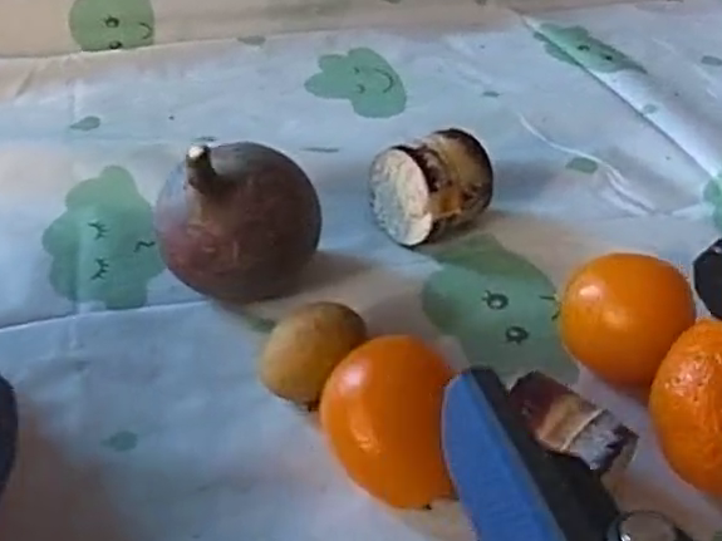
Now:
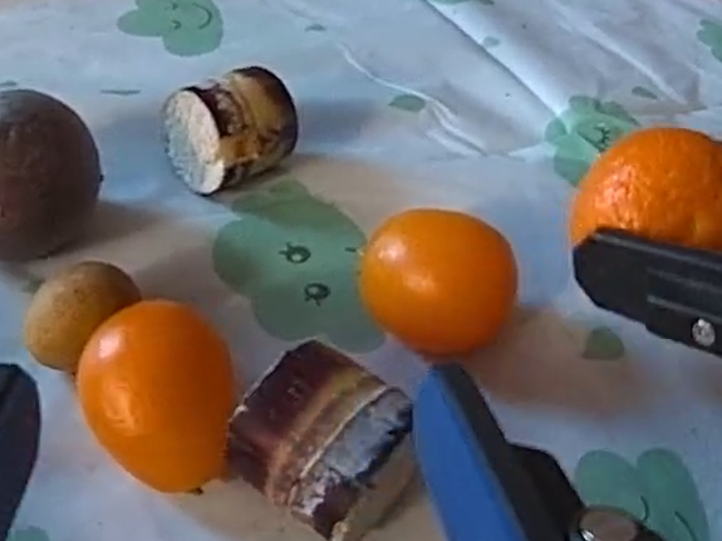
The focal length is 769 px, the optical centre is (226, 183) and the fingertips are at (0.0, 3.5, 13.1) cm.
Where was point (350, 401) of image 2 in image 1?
[574, 421]
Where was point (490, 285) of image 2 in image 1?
[676, 321]
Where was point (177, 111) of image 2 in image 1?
[386, 168]
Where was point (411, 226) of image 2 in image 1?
[605, 269]
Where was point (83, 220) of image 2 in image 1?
[303, 266]
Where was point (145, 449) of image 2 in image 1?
[379, 470]
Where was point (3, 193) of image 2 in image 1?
[241, 237]
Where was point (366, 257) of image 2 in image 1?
[564, 298]
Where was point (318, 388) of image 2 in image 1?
[546, 410]
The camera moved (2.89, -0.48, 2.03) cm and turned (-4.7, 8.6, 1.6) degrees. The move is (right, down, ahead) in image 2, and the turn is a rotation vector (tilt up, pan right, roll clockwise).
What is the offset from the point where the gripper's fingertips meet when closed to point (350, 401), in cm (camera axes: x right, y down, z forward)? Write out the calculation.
Same point in image 1: (574, 421)
Lens distortion: too large to triangulate
Depth ≈ 13.8 cm
Right of the camera = (x - centre x) * depth / focal length = (350 - 226) * 13.8 / 769 = 2.2 cm
Down from the camera = (y - centre y) * depth / focal length = (401 - 183) * 13.8 / 769 = 3.9 cm
Offset = (right, down, depth) - fingertips = (2.2, 3.9, 13.8) - (0.0, 3.5, 13.1) = (2.2, 0.4, 0.7) cm
Between the fingers? maybe
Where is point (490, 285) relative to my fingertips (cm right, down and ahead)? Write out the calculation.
Same point in image 1: (676, 321)
Lens distortion: too large to triangulate
Depth ≈ 17.0 cm
Right of the camera ≈ 6.1 cm
Down from the camera ≈ 2.4 cm
Offset = (right, down, depth) - fingertips = (6.1, 2.4, 17.0) - (0.0, 3.5, 13.1) = (6.1, -1.1, 3.9) cm
Between the fingers? no
